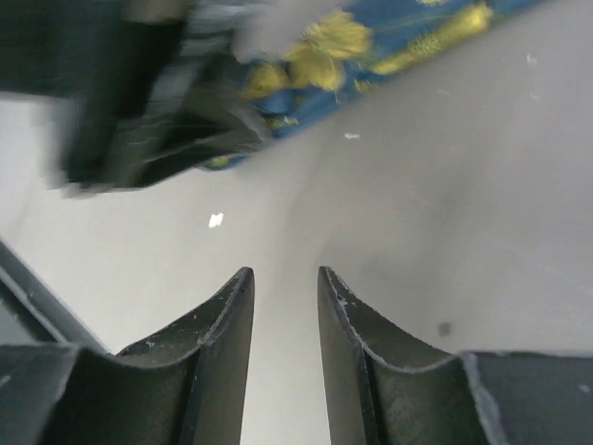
Does the gap between the lens and the spot at pixel [26, 280] exceed 17 centimeters? Answer yes or no. Answer: yes
Give me the range from the camera to the spot at pixel [301, 402]. Roughly is fine. Answer: 19 centimeters
How far is the spot at pixel [382, 307] from me, looking through this camera? Roughly is fine. Answer: 18 centimeters
Which object, the spot at pixel [130, 114] or the spot at pixel [391, 305], has more distance to the camera? Answer: the spot at pixel [391, 305]
how far away is the spot at pixel [541, 336] from the camera in this shot
Roughly is fine. Answer: 15 centimeters
Depth of the spot at pixel [538, 177] from the viewer? Roughly is fine. Answer: 16 centimeters
